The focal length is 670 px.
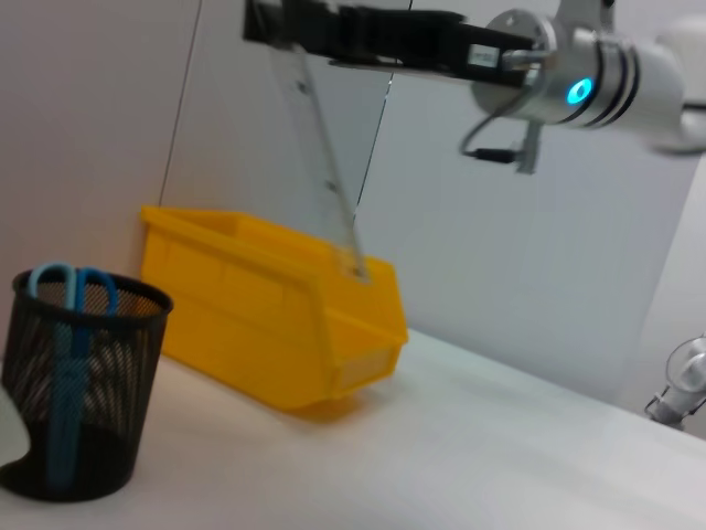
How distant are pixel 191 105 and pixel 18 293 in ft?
0.99

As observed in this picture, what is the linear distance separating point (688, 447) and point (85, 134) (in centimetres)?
66.0

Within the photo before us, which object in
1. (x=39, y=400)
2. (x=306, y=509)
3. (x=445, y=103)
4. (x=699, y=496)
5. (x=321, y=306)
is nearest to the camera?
(x=39, y=400)

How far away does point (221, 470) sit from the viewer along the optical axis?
0.42m

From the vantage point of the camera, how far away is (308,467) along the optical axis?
0.46 m

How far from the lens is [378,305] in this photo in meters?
0.61

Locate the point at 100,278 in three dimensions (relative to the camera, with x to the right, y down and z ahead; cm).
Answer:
(-14.5, 0.6, 40.0)

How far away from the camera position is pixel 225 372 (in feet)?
1.80

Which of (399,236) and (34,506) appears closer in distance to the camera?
(34,506)

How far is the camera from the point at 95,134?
51.2 cm

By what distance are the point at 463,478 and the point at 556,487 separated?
0.08m

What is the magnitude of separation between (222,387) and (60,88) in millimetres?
255

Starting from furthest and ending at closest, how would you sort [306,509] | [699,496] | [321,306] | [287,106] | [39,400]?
[287,106], [699,496], [321,306], [306,509], [39,400]

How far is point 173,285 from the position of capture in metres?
0.57

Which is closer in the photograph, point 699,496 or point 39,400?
point 39,400

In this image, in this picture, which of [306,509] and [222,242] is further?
[222,242]

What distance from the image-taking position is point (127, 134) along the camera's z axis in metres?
0.54

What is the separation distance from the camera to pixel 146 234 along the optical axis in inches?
23.13

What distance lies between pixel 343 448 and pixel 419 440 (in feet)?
0.27

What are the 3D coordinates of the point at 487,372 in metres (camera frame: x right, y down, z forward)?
(0.166, 0.123, 0.792)

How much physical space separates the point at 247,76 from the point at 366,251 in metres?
0.37

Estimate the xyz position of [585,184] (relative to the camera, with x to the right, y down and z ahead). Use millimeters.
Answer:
(295, -103, 834)

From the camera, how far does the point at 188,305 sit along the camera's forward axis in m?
0.56
